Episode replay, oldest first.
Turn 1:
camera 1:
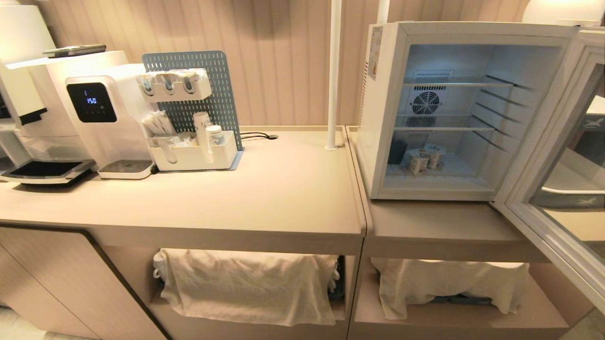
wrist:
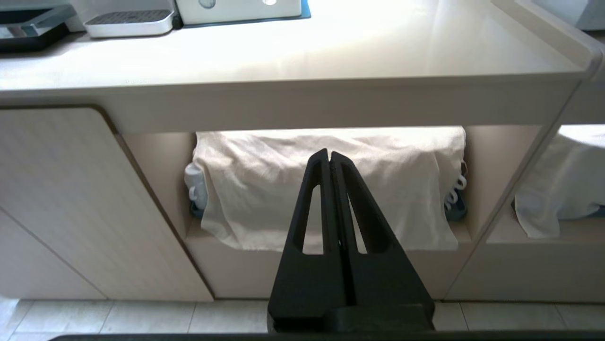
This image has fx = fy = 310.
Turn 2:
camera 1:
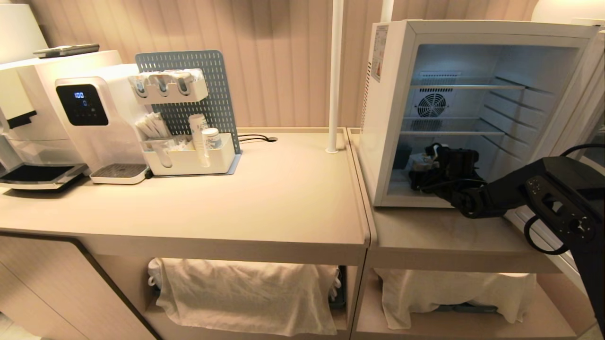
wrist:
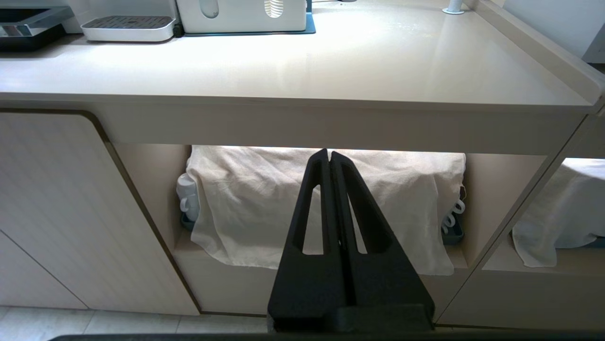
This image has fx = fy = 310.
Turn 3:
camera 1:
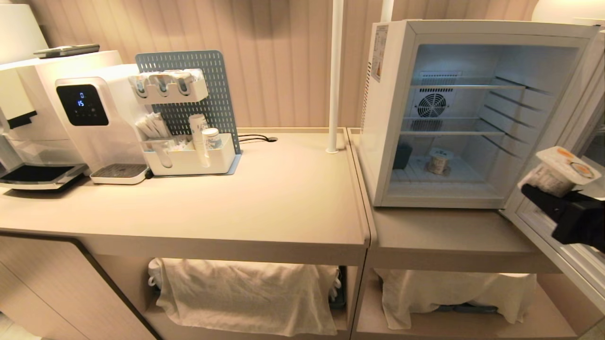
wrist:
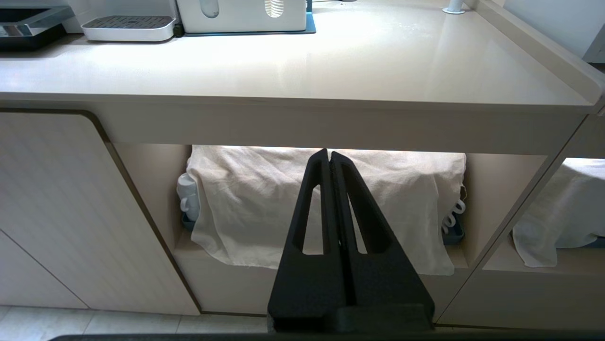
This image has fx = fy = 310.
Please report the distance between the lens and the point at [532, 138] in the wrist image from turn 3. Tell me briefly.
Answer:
It's roughly 517 millimetres from the lens.
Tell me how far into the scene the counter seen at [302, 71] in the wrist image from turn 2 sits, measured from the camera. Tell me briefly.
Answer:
Estimated at 556 millimetres.
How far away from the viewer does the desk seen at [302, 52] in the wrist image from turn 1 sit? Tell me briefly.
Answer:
577 millimetres from the camera.
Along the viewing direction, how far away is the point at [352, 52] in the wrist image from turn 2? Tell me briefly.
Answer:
620 millimetres, roughly.
